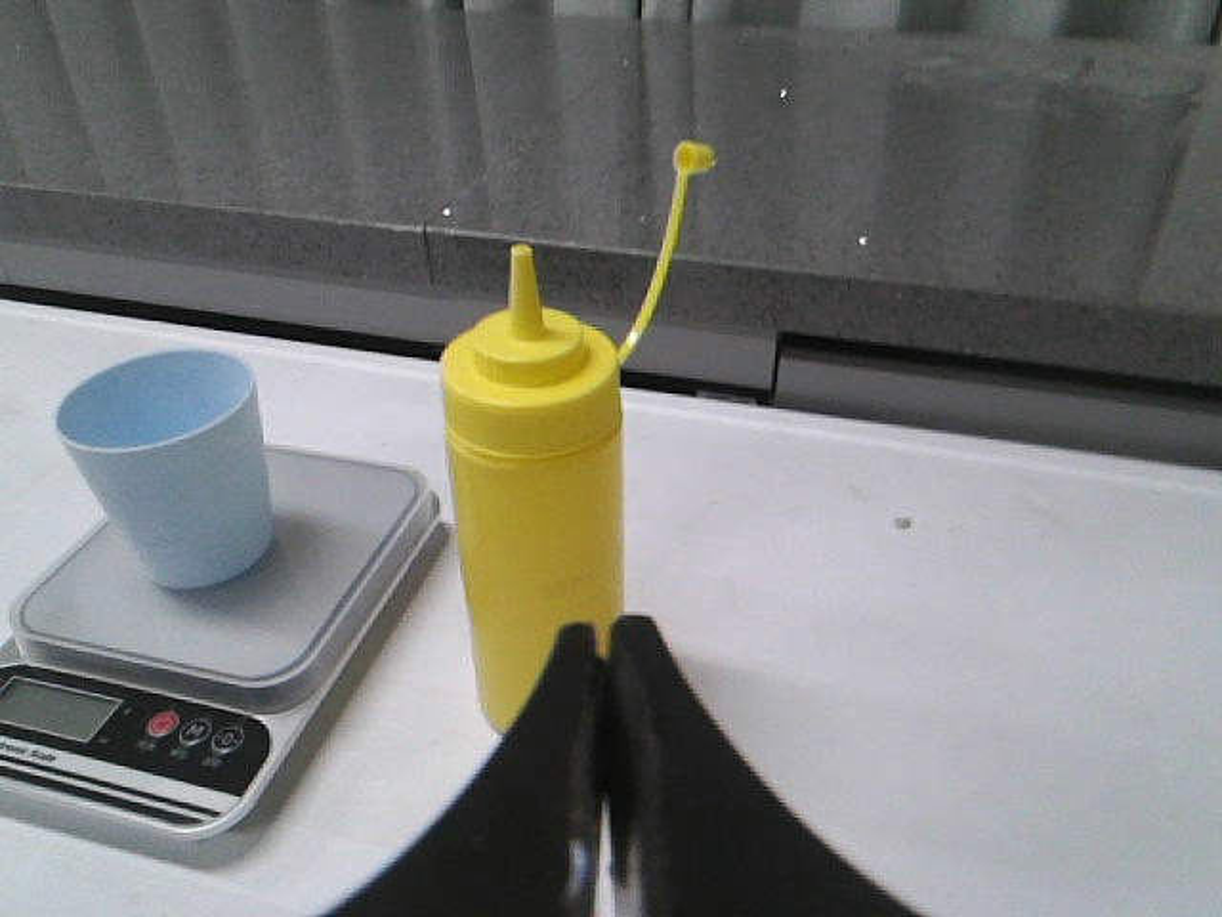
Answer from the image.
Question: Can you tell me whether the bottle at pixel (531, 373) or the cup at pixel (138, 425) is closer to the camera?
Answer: The bottle

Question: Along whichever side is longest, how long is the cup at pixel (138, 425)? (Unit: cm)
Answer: 10.0 centimetres

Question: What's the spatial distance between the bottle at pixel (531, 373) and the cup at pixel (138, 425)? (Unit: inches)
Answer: 7.8 inches

